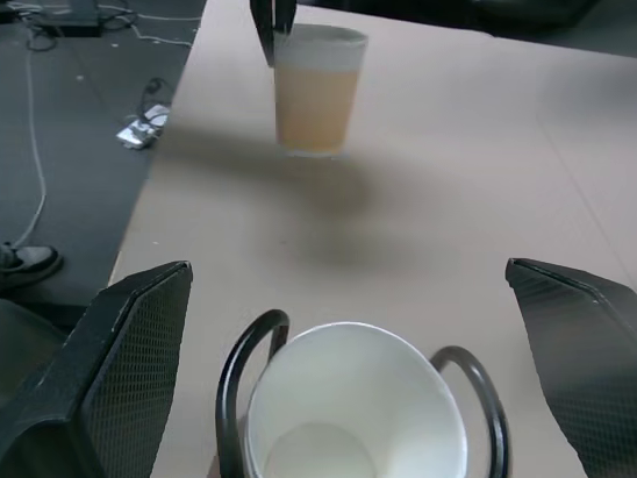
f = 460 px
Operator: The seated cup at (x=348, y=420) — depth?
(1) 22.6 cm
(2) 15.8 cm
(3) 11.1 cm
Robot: 1
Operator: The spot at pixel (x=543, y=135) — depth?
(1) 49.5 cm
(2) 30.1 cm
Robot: 1
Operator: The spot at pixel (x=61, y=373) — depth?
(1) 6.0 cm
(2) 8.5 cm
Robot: 1
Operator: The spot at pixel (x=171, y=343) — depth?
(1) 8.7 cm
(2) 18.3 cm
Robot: 1
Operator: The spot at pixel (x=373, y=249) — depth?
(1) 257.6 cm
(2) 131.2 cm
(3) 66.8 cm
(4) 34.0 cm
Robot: 4
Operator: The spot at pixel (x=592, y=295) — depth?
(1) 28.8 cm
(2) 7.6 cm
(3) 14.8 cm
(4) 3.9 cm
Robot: 2
